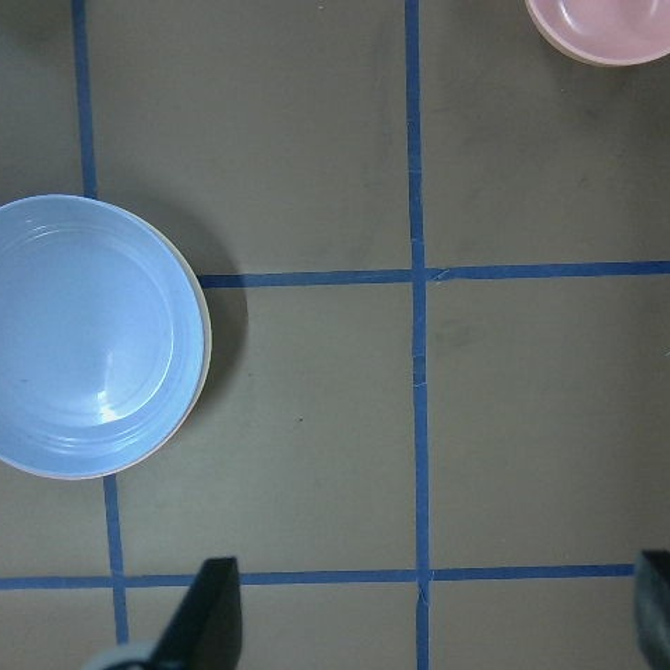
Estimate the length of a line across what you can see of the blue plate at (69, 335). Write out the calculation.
Physical size: about 20.8 cm
Edge pixels: (73, 196), (73, 479)
Size in the image = 479 - 196 = 283 px
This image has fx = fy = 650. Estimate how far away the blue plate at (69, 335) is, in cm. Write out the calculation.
Depth = focal length * physical size / size in the image = 650 * 20.8 / 283 = 47.8 cm
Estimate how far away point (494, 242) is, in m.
0.487
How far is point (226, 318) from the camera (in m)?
0.499
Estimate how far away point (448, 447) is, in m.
0.508
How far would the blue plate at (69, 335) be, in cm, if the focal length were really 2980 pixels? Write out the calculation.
Depth = focal length * physical size / size in the image = 2980 * 20.8 / 283 = 219.0 cm
